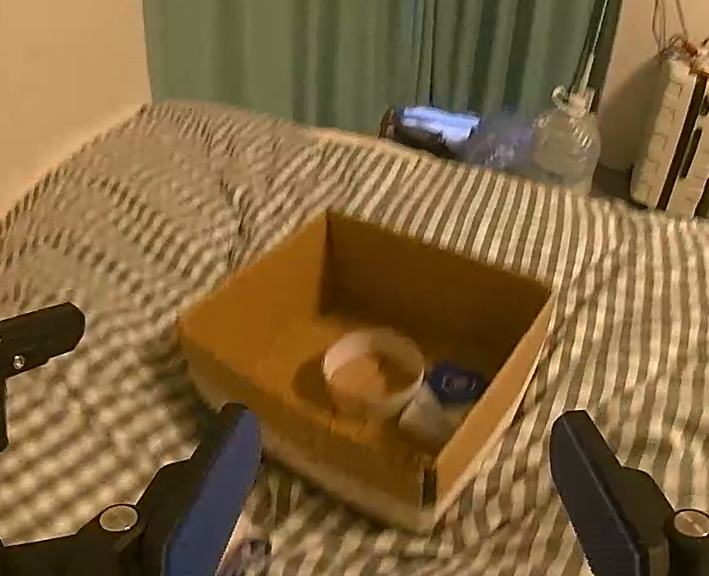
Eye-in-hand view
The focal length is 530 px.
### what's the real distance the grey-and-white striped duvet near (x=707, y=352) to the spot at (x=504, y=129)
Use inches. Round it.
73 in

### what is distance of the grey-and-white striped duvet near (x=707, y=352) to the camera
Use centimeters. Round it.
39 cm

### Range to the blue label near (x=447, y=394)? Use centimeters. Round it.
43 cm

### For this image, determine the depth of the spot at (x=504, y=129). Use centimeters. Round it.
207 cm

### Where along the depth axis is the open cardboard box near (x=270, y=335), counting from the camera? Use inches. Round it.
19 in

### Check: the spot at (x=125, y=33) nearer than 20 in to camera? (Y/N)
N

